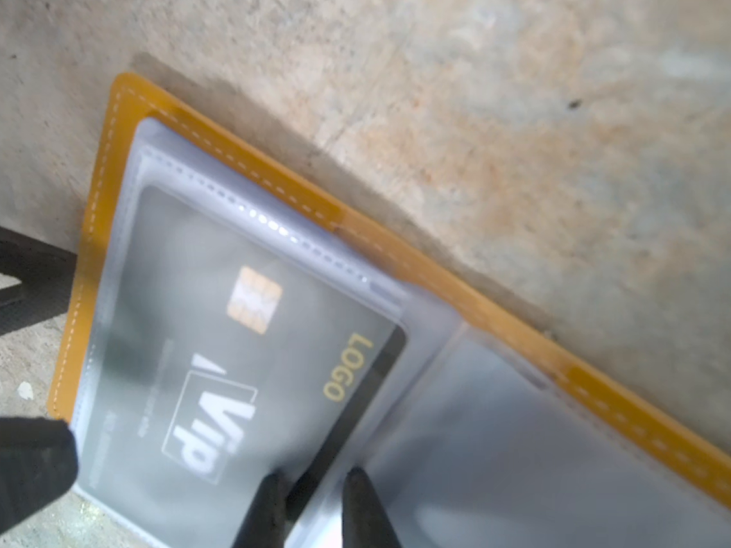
Does reaching the black Vip credit card seen at column 220, row 369 mean moving the hand left or right?
(A) left
(B) right
Answer: A
Along the approach axis only, how far from the fingertips to the black Vip credit card seen at column 220, row 369?
(A) 30 millimeters
(B) 16 millimeters
(C) 58 millimeters
Answer: B
